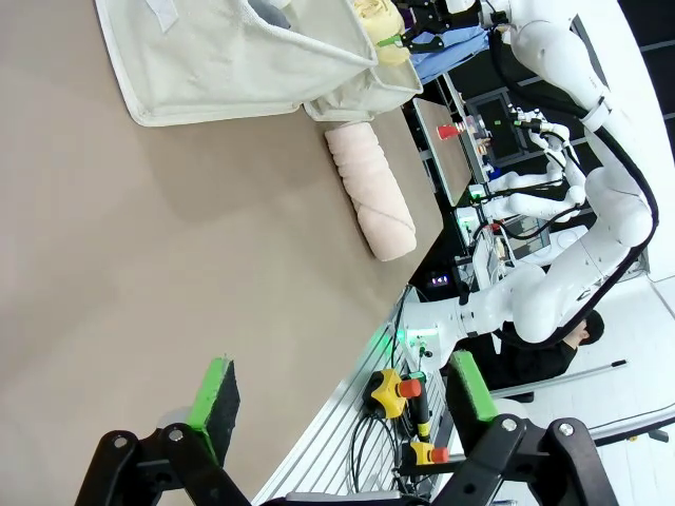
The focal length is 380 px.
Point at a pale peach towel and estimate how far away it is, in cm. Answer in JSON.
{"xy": [369, 190], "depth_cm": 54.8}
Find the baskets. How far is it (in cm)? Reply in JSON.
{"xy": [233, 63], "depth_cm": 25.1}
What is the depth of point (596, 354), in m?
2.845
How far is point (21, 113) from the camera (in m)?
0.181
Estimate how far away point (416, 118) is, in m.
1.851
